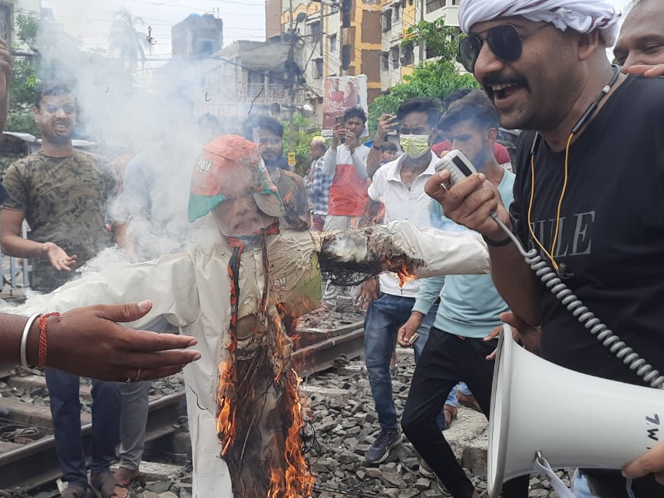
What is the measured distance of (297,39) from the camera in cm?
767

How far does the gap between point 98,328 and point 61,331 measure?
0.09 metres

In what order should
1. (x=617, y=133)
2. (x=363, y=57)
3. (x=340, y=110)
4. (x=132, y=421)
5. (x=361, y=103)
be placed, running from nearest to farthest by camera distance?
(x=617, y=133) < (x=132, y=421) < (x=340, y=110) < (x=361, y=103) < (x=363, y=57)

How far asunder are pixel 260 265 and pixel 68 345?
5.08 feet

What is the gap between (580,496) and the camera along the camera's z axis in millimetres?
2238

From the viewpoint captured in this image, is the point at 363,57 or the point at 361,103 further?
the point at 363,57

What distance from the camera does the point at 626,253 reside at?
76.8 inches

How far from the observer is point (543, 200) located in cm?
229

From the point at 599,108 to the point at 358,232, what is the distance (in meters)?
1.82

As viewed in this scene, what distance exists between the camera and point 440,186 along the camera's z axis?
7.32 feet

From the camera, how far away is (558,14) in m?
2.13

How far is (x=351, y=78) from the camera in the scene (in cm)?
1560

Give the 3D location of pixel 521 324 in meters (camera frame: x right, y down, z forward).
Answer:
(0.63, 0.25, 2.62)

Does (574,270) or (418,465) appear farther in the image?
(418,465)

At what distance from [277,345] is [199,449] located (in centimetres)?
55

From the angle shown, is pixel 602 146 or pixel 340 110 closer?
pixel 602 146

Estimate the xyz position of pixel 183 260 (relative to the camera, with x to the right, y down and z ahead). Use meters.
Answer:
(-0.64, 0.05, 3.27)

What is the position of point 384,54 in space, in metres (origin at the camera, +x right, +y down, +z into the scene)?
(3.83, -14.50, 58.31)

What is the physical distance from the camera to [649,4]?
332 cm

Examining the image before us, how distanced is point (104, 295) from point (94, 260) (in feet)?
2.04

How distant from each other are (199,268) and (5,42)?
193 centimetres

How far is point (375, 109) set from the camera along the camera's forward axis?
123 ft

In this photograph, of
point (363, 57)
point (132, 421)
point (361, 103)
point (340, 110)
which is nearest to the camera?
point (132, 421)
